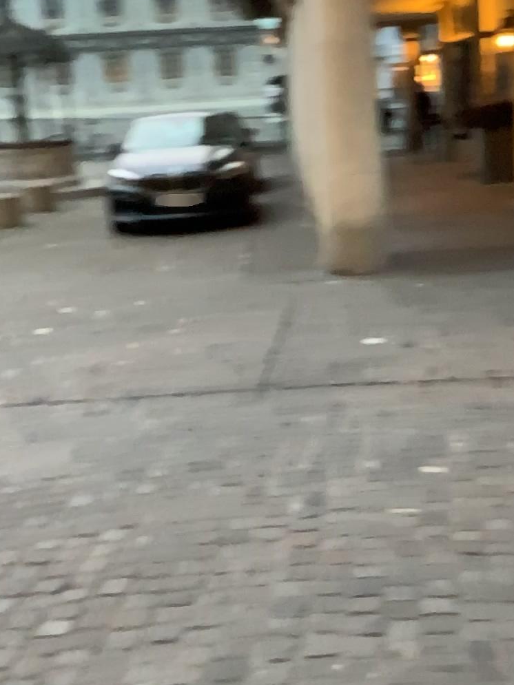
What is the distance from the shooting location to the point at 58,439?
4713mm

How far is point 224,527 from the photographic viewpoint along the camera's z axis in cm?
364

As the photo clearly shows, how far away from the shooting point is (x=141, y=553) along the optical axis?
3.50 metres

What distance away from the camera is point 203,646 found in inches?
114

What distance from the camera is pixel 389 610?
117 inches

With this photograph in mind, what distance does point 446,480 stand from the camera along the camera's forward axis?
383cm
